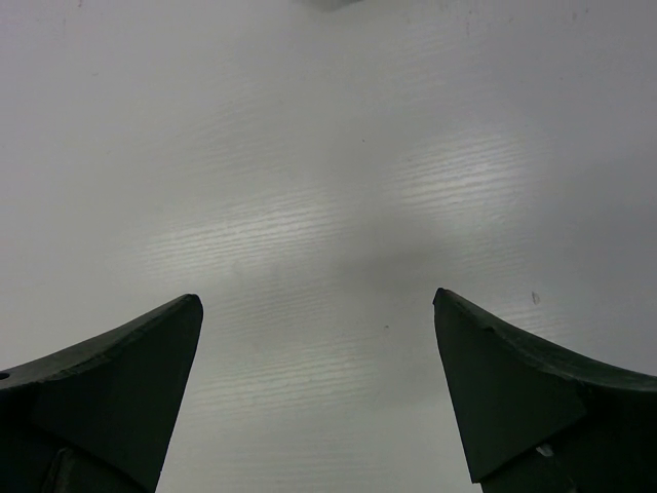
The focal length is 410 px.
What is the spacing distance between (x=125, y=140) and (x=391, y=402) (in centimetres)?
25.6

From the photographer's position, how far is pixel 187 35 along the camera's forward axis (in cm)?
28.1

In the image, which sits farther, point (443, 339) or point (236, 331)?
point (236, 331)

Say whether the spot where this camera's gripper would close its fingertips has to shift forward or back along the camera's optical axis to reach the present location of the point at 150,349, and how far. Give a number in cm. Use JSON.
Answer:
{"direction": "back", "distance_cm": 4.1}

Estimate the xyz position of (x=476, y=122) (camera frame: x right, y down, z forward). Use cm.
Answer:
(9.0, -7.5, 25.4)

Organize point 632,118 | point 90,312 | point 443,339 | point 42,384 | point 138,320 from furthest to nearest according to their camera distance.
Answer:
1. point 90,312
2. point 632,118
3. point 443,339
4. point 138,320
5. point 42,384

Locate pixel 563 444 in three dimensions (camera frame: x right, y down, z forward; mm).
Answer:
(39, 34, 68)

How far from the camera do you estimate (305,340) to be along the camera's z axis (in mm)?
271

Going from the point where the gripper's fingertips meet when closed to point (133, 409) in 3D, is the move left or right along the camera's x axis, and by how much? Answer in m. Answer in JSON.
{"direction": "left", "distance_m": 0.044}

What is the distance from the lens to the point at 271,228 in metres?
0.27

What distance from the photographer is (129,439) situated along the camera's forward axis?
98 mm

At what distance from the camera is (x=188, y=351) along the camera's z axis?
13.6cm

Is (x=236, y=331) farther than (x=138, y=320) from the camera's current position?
Yes

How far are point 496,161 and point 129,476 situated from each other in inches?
9.49

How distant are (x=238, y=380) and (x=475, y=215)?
191 mm

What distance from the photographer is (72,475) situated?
77 millimetres

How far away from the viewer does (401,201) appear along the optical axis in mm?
260

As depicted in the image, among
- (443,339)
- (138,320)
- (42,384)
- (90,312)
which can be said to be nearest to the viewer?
(42,384)

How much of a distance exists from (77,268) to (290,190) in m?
0.17

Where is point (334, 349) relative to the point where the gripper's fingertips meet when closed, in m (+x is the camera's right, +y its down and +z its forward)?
(0.006, 0.050, 0.119)

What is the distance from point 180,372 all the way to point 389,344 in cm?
16.1

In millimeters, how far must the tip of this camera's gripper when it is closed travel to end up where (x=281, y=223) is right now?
130

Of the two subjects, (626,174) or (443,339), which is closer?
(443,339)

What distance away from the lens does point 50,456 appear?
7.1cm

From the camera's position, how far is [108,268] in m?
0.29

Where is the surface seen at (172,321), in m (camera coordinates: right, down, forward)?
(-0.048, 0.024, 0.124)

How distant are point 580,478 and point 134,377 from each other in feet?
0.32
